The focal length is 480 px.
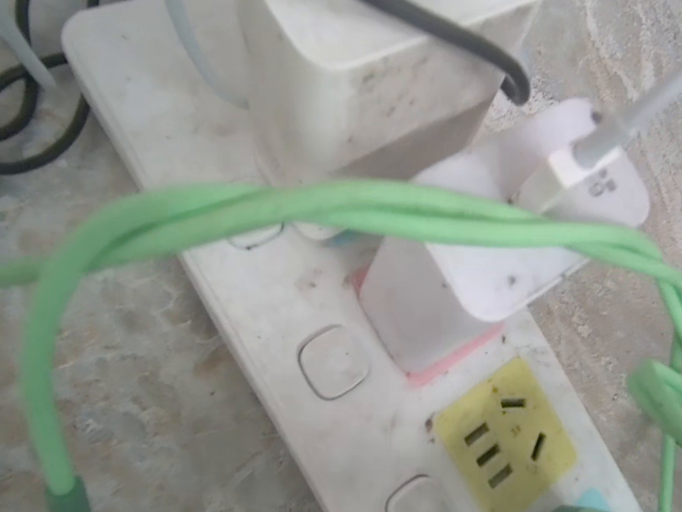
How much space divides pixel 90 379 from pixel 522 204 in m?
0.124

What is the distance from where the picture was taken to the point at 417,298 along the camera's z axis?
3.79 inches

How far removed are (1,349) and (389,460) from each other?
106mm

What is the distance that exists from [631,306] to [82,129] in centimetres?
20.0

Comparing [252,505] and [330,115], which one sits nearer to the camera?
[330,115]

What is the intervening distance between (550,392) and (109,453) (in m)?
0.123

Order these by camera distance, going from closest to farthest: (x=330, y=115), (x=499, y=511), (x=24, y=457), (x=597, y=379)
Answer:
(x=330, y=115) < (x=499, y=511) < (x=24, y=457) < (x=597, y=379)

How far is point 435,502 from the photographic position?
112 mm

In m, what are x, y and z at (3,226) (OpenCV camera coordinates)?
(-0.089, -0.006, 0.156)

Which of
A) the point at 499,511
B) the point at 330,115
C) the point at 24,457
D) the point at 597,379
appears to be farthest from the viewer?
the point at 597,379

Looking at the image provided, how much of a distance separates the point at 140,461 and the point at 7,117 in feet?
0.327

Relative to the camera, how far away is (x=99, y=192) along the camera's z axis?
163mm

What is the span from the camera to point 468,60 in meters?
0.095

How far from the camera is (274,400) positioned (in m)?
0.120

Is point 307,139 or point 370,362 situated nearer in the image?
point 307,139

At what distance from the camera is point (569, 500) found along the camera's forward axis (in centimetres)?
11.9

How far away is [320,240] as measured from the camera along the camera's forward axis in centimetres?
13.4

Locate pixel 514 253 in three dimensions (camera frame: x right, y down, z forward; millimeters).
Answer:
(31, 0, 82)

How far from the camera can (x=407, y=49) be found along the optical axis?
8.5 centimetres

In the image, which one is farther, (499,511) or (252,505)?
(252,505)

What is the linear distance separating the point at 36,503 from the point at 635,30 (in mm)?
288

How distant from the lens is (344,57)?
82mm

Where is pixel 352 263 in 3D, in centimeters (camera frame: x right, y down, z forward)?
(0.4, 0.3, 13.3)
